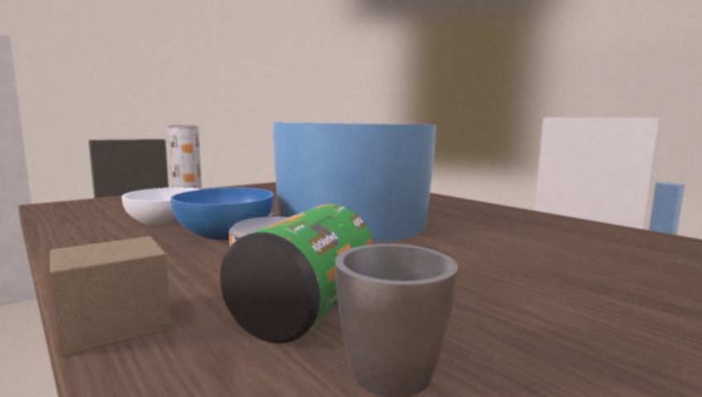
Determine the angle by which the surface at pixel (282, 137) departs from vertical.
1°
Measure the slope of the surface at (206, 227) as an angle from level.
56°
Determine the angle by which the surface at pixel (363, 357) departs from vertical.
11°
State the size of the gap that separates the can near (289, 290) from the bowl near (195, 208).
5 inches
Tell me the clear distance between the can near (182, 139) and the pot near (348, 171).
9 inches
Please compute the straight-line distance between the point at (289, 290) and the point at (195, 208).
10 inches
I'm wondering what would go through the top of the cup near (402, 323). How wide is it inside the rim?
2 inches
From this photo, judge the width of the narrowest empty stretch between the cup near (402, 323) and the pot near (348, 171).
9 inches
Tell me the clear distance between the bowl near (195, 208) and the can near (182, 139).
8 inches
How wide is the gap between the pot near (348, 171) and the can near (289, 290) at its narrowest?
5 inches
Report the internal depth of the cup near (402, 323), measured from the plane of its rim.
2 inches
